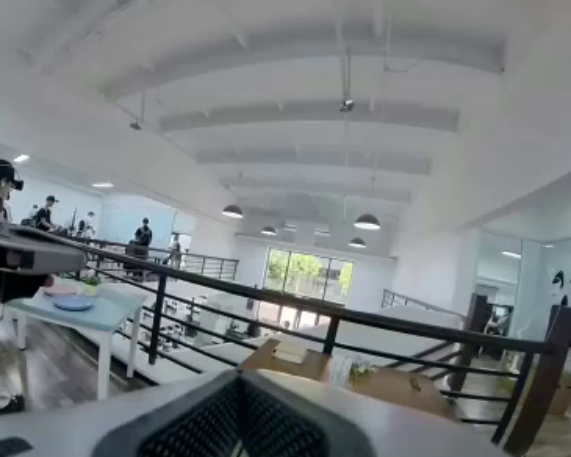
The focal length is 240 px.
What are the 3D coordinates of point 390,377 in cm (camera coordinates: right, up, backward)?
(57.4, -76.1, -108.0)

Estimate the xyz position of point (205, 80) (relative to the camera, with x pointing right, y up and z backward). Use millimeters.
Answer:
(-1135, 2282, -3202)

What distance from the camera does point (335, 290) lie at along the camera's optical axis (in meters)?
5.894

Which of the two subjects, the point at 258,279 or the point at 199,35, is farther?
the point at 258,279

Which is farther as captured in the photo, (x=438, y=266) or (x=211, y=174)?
(x=211, y=174)

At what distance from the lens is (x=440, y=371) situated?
235.7 cm

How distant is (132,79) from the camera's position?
291.5 centimetres

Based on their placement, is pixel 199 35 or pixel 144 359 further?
pixel 199 35

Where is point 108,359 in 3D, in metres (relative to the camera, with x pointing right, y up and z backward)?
(-0.923, -0.691, -0.931)

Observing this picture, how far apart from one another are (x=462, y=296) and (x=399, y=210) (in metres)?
3.206

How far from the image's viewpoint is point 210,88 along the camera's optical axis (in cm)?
338.4

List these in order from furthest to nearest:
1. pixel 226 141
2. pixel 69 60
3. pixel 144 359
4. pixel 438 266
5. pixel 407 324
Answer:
pixel 226 141, pixel 438 266, pixel 69 60, pixel 144 359, pixel 407 324

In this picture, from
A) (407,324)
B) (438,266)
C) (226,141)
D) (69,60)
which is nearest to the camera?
(407,324)

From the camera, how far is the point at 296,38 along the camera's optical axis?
2.330 meters

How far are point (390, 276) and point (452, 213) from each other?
3023mm

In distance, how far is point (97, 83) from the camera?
2859 mm

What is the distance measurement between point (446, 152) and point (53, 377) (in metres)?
5.803

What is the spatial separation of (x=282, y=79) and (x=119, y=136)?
3454 millimetres

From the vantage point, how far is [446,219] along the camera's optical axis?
3.592 meters

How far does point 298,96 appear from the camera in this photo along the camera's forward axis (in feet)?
11.519

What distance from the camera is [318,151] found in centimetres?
512.8

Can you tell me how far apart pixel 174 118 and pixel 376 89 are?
370.0cm

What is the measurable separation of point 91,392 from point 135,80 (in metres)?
4.043
